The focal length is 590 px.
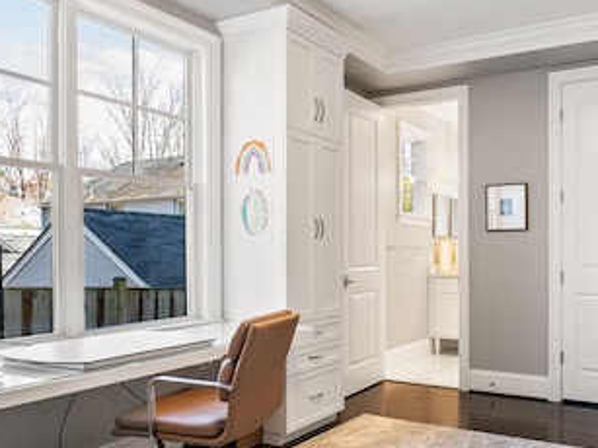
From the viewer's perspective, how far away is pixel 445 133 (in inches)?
254

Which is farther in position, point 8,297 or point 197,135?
point 197,135

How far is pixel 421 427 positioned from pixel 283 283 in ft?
4.24

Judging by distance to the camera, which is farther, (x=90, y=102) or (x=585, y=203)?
(x=585, y=203)

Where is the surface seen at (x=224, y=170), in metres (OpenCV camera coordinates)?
(-0.44, -0.33, 3.83)

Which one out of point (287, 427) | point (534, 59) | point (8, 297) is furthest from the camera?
point (534, 59)

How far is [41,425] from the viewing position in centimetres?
291

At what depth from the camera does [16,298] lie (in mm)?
2946

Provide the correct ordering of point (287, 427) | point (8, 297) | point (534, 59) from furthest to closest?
point (534, 59) → point (287, 427) → point (8, 297)

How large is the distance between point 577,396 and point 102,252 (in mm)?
3370

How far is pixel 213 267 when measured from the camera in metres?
3.81

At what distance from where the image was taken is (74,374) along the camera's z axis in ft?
7.56

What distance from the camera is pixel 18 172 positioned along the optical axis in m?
2.95

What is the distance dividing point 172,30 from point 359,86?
1.99 metres

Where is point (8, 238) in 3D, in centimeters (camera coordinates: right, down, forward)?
(-128, 7, 291)

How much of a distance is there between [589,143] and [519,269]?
109 cm

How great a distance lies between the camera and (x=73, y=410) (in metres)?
3.03

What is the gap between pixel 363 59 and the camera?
434 cm

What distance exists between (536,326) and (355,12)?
8.68 ft

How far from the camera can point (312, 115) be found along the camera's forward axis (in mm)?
3762

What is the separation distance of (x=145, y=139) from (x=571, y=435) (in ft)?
10.2

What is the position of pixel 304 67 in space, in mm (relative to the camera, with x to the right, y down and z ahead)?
(60, -970, 3714)

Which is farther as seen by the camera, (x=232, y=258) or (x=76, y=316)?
(x=232, y=258)
